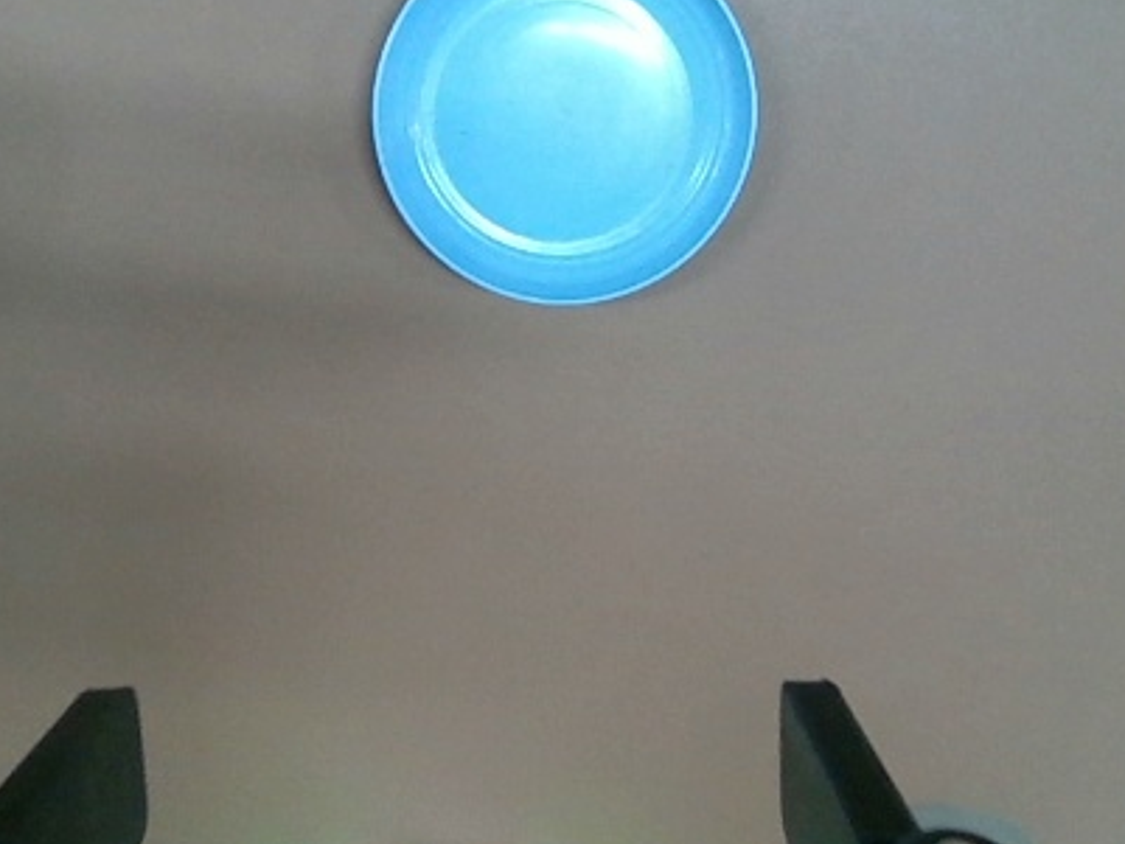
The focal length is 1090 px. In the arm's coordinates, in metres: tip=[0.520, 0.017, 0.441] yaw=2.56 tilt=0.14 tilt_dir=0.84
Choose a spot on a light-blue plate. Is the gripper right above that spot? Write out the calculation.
Light-blue plate: at (568, 91)
Spot straight below the gripper: (521, 213)
Gap right in the picture ≈ 0.026 m
Gap up in the picture ≈ 0.065 m
Picture right, in the arm's axes = (cos(yaw), sin(yaw)) = (cos(2.56), sin(2.56)) = (-0.836, 0.549)
Picture up, in the arm's axes = (-sin(yaw), cos(yaw)) = (-0.549, -0.836)
Move = gap right × picture right + gap up × picture up = 0.026 × (-0.836, 0.549) + 0.065 × (-0.549, -0.836) = (-0.057, -0.040) m
Goal = tip + move = (0.520, 0.017) + (-0.057, -0.040) = (0.463, -0.023) m
Distance to move = √((-0.057)² + (-0.040)²) = 0.070 m
Lined up (within 0.02 m)? 0.070 ≥ 0.02, so no
